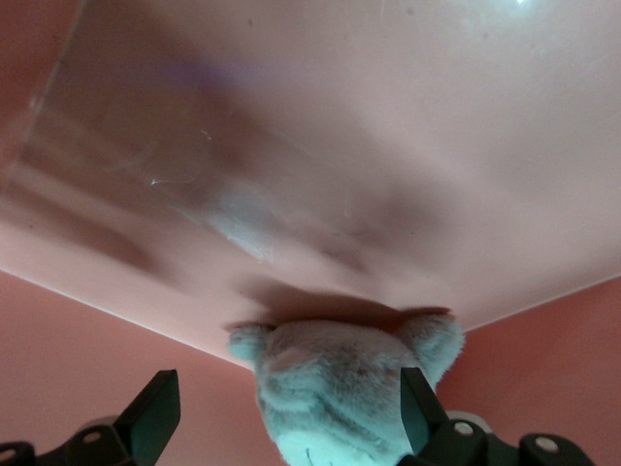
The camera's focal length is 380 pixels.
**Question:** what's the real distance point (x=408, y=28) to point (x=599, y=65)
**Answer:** Somewhere around 53 millimetres.

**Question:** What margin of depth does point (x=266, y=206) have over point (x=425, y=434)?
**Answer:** Point (x=266, y=206) is 32 millimetres farther back.

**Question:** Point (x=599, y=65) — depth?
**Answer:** Close to 100 millimetres.

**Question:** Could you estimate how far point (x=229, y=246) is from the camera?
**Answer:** Around 164 millimetres.

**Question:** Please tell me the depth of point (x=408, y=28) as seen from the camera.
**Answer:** Its depth is about 96 millimetres.

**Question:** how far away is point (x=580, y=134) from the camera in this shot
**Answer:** I'd say 116 millimetres.

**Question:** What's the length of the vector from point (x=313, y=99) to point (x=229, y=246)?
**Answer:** I get 78 millimetres.

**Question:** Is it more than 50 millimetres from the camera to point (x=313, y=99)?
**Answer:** yes

